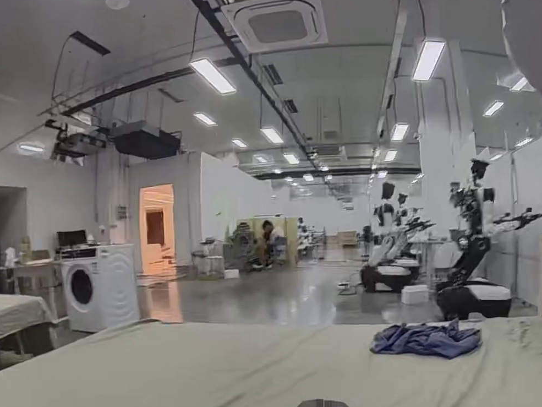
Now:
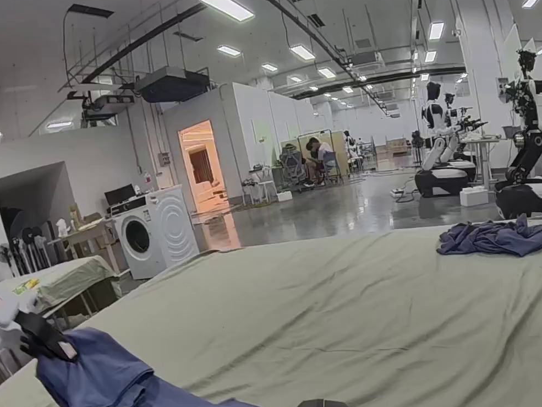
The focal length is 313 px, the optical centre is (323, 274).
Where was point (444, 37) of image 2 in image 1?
[406, 138]
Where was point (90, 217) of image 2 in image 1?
[39, 253]
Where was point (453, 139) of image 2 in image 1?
[401, 238]
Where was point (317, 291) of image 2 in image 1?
[251, 377]
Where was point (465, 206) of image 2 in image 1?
[406, 303]
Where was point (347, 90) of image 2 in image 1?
[308, 177]
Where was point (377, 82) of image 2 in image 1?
[337, 174]
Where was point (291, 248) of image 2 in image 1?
[231, 331]
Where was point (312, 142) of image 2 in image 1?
[266, 225]
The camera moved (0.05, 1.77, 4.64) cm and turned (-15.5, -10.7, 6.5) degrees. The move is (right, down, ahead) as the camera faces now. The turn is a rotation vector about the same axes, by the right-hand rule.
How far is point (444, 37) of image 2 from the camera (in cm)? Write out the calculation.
In image 1: (406, 138)
Lens distortion: too large to triangulate
Estimated depth ≈ 563.7 cm
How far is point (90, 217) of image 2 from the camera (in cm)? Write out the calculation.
In image 1: (39, 253)
Lens distortion: too large to triangulate
Estimated depth ≈ 575.5 cm
